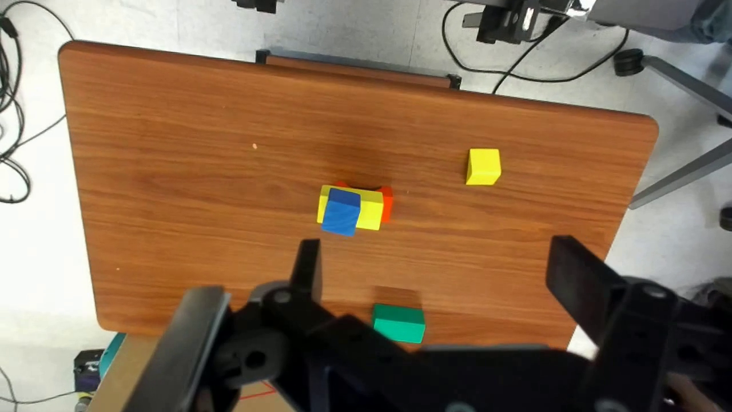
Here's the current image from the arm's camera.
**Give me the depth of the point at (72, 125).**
42.7cm.

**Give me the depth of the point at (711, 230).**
131.2cm.

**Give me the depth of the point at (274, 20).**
109.7cm.

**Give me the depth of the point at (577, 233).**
47.2cm.

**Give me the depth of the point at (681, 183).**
110.3cm.

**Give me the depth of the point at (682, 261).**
136.6cm.

